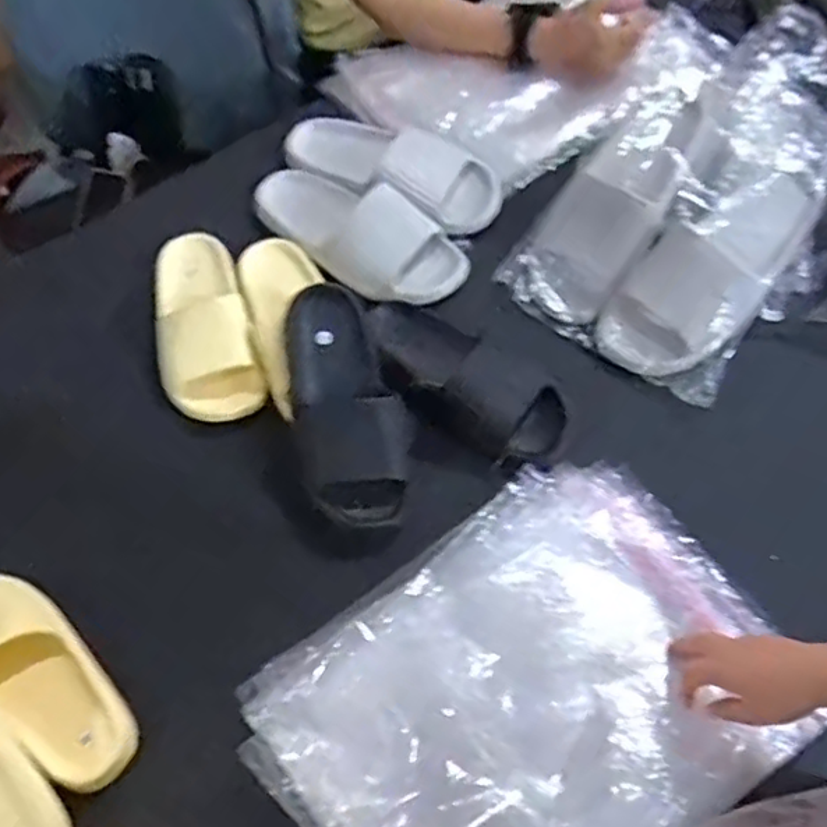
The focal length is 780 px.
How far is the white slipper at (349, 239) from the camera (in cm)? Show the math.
Opposite edges: (277, 171), (448, 297)
Physical size across the view ≈ 24.0 cm
Size in the image = √((448 − 277)² + (297 − 171)²) = 212 px
Depth = focal length × physical size / size in the image = 780 × 24.0 / 212 = 88.3 cm
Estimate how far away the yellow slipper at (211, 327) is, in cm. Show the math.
Opposite edges: (174, 238), (224, 424)
Physical size across the view ≈ 20.9 cm
Size in the image = √((224 − 174)² + (424 − 238)²) = 193 px
Depth = focal length × physical size / size in the image = 780 × 20.9 / 193 = 84.5 cm
